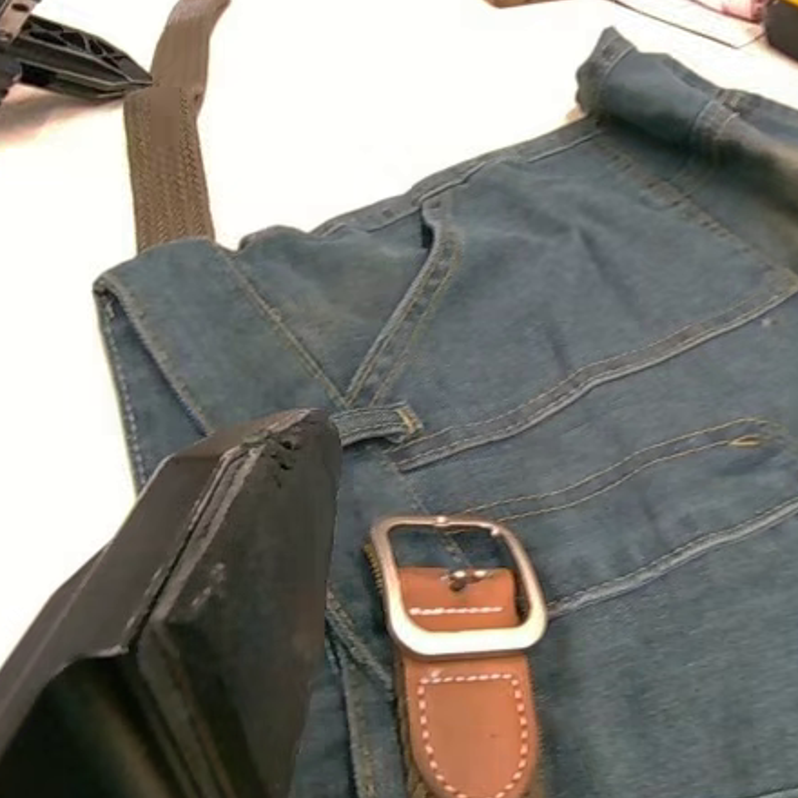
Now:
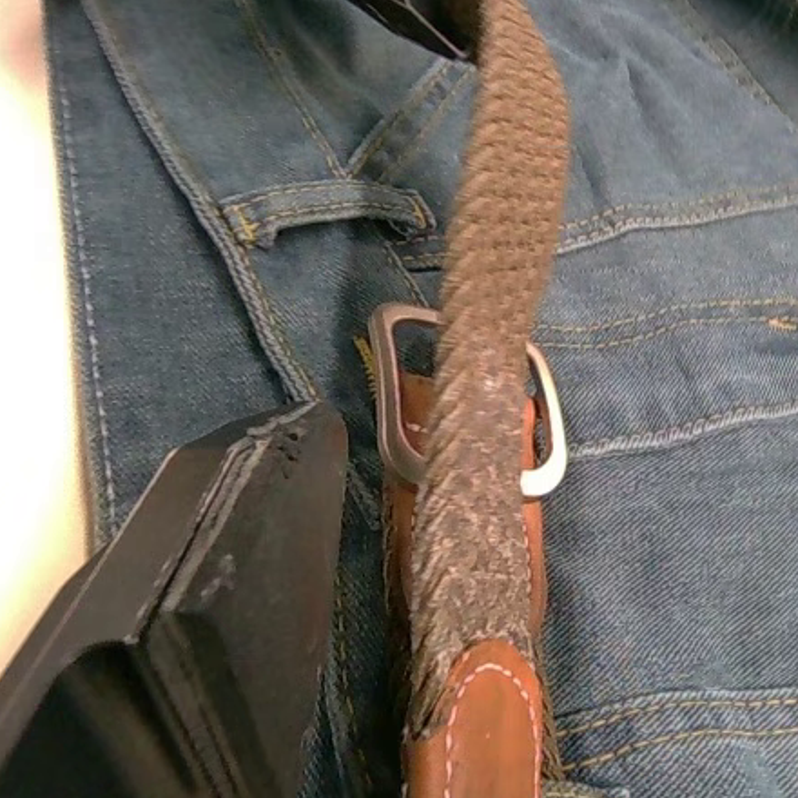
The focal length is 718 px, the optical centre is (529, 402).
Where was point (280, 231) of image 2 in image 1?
hidden
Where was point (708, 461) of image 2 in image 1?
[678, 591]
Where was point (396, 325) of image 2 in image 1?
[391, 530]
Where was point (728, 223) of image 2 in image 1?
[687, 355]
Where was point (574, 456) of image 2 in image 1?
[553, 612]
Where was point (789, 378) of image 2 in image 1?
[751, 494]
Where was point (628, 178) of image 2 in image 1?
[589, 339]
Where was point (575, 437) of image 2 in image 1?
[553, 596]
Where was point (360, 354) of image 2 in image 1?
[367, 557]
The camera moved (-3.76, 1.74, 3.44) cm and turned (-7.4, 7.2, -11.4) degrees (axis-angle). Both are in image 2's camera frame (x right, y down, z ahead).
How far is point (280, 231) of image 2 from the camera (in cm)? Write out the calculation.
Match in image 1: hidden, so can't triangulate
Depth by eye ≈ 17.3 cm
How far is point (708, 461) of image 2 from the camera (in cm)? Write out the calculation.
Match in image 1: (678, 591)
Lens distortion: small
Corrected for the turn = (678, 591) rotated by (7.4, -7.2, 11.4) degrees = (554, 509)
Shift in x = 554 − 708 = -154 px
Pixels from centre = 554 − 529 = 25 px
Depth = (focal length × move right − pixels from centre × move ahead) ÷ shift = (718 × (-3.76) − 25 × 3.44) ÷ (-154) = (-2699.68 − 86) ÷ (-154) = -2785.68 ÷ (-154) = 18.1 cm
